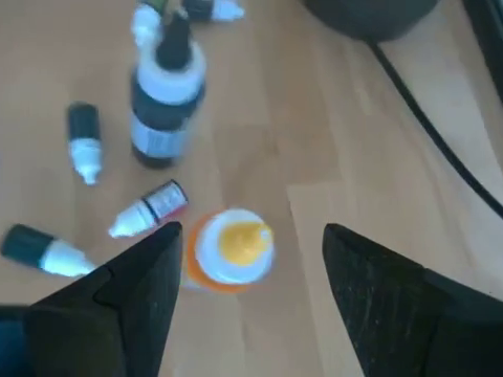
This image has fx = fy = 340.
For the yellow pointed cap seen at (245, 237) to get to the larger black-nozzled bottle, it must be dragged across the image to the left.
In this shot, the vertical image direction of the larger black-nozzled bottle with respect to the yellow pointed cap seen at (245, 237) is up.
